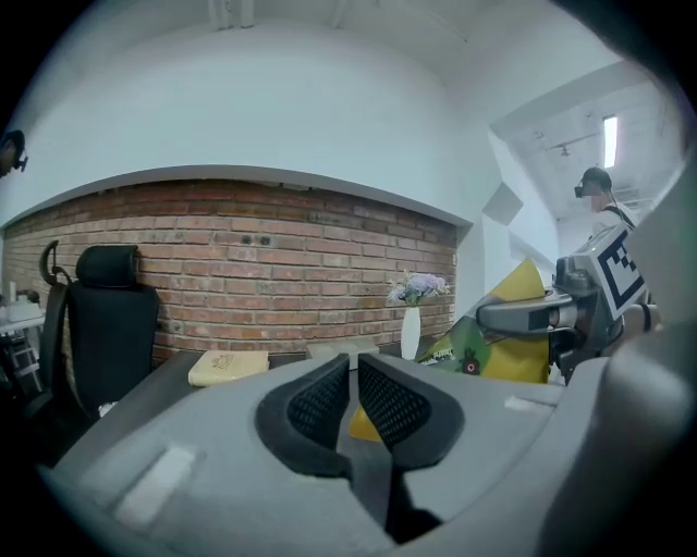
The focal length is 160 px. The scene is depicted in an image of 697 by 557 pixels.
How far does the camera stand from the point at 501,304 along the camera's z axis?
0.144 meters

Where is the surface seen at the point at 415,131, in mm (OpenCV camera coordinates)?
(335, -749, 662)

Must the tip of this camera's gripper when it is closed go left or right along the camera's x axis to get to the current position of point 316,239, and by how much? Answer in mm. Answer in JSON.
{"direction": "left", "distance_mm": 148}

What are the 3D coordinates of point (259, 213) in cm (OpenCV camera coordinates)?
(-35.3, -23.5, 56.7)

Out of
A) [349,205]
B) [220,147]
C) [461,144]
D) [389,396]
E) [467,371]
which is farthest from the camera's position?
[461,144]

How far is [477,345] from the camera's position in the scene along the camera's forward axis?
153mm

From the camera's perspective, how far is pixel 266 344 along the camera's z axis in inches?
22.47

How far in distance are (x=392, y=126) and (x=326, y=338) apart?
40.19 inches

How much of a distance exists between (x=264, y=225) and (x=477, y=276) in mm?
1107

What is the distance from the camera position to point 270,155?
1.466 feet

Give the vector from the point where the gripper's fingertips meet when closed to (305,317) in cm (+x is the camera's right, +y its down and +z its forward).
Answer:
(-19.0, 11.8, 51.9)

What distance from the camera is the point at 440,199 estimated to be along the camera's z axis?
0.705 m

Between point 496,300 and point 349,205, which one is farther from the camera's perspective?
point 349,205

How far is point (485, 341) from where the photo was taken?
149 millimetres

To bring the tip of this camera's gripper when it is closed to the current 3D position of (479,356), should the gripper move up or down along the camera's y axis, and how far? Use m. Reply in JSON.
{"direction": "down", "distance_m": 0.040}

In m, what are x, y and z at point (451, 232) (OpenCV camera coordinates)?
(0.638, -0.268, 0.937)

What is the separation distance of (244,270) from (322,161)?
48.7 centimetres

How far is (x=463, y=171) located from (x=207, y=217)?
52.86 inches

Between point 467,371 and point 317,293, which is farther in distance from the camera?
point 317,293

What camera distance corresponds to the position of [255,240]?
564 millimetres

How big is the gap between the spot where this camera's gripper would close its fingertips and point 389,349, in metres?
0.660

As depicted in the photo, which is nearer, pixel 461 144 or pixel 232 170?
pixel 232 170

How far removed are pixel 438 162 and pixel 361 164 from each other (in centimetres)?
48.4

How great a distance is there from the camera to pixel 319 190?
64.7cm

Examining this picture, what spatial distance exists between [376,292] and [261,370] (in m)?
0.540

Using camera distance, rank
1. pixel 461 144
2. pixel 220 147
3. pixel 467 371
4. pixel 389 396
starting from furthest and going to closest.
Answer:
1. pixel 461 144
2. pixel 220 147
3. pixel 467 371
4. pixel 389 396

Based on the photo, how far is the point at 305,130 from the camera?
1.578ft
